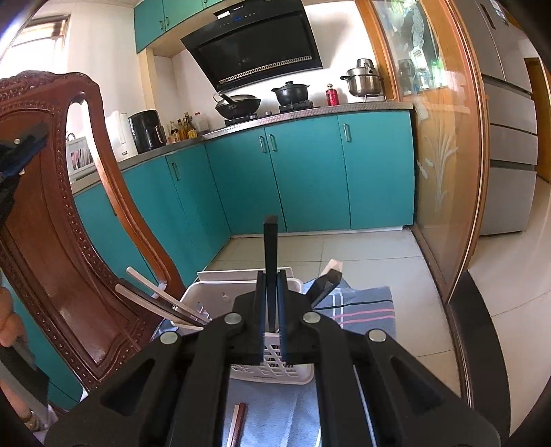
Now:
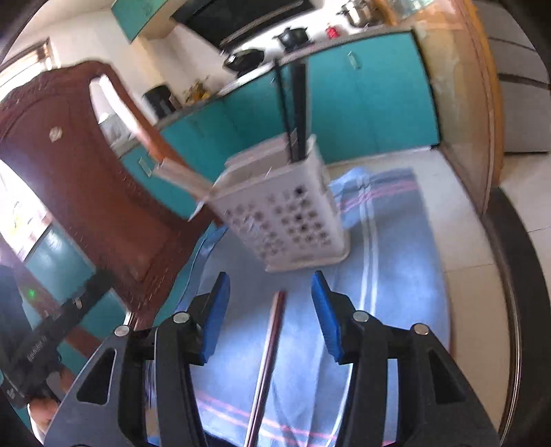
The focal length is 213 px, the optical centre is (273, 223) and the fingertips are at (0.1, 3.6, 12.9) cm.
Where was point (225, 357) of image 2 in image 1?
out of view
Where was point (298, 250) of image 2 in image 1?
[262, 373]
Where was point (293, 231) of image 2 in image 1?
[262, 364]
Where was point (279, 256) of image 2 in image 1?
[242, 371]
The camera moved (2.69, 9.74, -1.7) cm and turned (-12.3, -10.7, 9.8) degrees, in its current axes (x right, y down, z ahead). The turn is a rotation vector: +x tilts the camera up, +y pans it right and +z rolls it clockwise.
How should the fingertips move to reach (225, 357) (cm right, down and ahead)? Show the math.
Same point in image 1: out of view, so can't triangulate
Depth by eye ≈ 21.4 cm
Right of the camera ≈ -5.8 cm
Down from the camera ≈ 16.2 cm
From the fingertips = (right, down, depth) − fingertips = (-5.8, 16.2, 21.4) − (0.1, 3.6, 12.9) = (-5.9, 12.6, 8.5) cm
Between the fingers? no
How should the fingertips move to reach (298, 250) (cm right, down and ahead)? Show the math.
Same point in image 1: (262, 373)
Lens distortion: too large to triangulate
Depth by eye ≈ 25.8 cm
Right of the camera = (x − centre x) × depth / focal length = (298 − 273) × 25.8 / 213 = 3.0 cm
Down from the camera = (y − centre y) × depth / focal length = (250 − 223) × 25.8 / 213 = 3.3 cm
From the fingertips = (right, down, depth) − fingertips = (3.0, 3.3, 25.8) − (0.1, 3.6, 12.9) = (2.9, -0.3, 12.9) cm
Between the fingers? no
